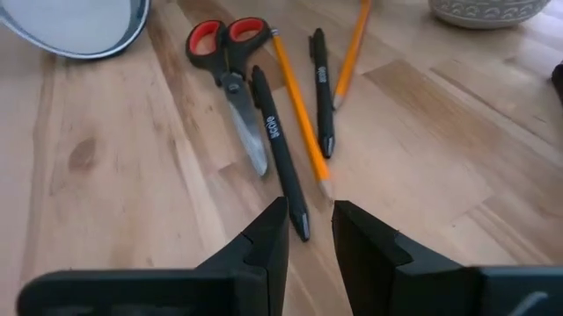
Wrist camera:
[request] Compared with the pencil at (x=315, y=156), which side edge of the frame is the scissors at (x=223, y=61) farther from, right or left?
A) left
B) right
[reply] B) right
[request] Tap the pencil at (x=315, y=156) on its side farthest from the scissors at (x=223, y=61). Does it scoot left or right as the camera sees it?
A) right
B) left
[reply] B) left
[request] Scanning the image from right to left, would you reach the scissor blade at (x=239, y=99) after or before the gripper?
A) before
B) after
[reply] B) after
